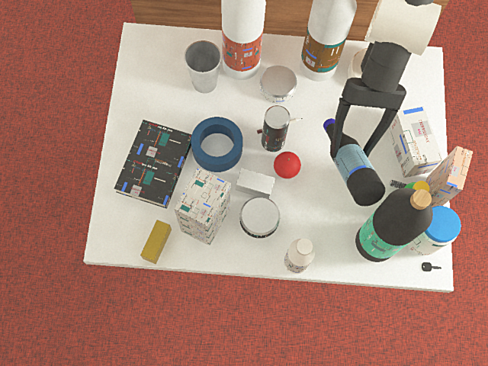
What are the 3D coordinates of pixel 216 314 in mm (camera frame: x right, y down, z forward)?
(-93, 438, 1901)

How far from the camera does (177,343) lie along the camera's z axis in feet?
6.126

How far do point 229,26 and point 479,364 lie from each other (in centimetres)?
140.8

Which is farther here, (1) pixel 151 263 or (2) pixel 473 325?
(2) pixel 473 325

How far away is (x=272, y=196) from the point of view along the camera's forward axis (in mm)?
1250

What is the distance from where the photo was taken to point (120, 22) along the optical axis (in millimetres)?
2262

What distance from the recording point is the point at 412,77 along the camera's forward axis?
1.355m

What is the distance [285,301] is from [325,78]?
86.8 cm

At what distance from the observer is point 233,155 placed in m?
1.227

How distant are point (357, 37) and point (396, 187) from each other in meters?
0.517

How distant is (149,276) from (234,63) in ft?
3.050

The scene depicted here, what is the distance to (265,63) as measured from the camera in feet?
4.454

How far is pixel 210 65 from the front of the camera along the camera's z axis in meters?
1.313

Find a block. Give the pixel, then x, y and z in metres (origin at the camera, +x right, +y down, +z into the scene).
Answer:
(255,183), at (0.024, 0.001, 1.217)

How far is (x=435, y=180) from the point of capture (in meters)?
1.183

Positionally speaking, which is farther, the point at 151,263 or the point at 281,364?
the point at 281,364

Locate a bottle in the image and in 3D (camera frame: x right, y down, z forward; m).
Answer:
(299, 255), at (0.105, 0.138, 1.079)

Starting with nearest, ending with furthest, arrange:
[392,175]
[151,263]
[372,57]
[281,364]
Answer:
[372,57] < [151,263] < [392,175] < [281,364]

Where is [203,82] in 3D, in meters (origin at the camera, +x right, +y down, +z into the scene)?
(-0.090, -0.222, 1.266)
